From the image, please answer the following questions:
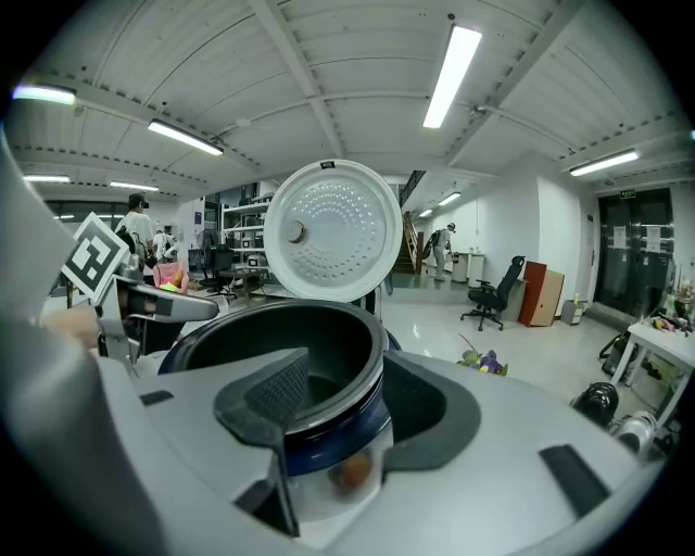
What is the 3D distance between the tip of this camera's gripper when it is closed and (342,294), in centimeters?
18.3

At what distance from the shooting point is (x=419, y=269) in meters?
4.441

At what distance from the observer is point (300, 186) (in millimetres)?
295

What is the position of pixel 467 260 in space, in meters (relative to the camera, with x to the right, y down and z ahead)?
(2.900, -0.299, 3.415)

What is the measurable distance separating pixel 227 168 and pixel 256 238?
6.029 ft

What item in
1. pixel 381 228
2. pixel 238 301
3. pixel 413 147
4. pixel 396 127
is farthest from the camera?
pixel 238 301

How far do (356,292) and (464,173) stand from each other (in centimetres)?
378.5

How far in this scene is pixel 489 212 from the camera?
271.7 centimetres

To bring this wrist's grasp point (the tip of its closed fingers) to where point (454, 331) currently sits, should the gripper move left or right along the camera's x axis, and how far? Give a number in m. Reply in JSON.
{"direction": "right", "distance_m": 1.476}

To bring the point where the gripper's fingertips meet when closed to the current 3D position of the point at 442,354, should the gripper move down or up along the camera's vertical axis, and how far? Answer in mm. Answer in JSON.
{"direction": "down", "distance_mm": 845}

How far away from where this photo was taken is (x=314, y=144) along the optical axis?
239.0 centimetres

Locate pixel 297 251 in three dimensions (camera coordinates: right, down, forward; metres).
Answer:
(-0.097, -0.042, 0.313)

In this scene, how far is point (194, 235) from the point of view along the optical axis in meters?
4.334

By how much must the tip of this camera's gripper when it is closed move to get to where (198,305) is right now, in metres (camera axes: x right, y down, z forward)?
(-0.162, -0.015, 0.041)

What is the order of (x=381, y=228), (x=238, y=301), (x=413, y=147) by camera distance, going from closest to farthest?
(x=381, y=228), (x=413, y=147), (x=238, y=301)

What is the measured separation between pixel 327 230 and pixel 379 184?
124 millimetres

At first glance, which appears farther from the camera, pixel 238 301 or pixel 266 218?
pixel 238 301

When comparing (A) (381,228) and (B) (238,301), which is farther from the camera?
(B) (238,301)

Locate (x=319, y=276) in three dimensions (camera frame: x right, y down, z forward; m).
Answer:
(-0.050, 0.007, 0.305)

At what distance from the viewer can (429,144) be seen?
7.038ft

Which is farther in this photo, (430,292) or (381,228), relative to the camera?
(430,292)

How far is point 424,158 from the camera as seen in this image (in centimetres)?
248.9

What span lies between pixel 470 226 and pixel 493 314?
7.864 feet

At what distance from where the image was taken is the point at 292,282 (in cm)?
30.8

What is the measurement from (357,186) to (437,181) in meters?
4.400

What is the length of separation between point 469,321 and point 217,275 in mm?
4321

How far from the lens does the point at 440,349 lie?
1632mm
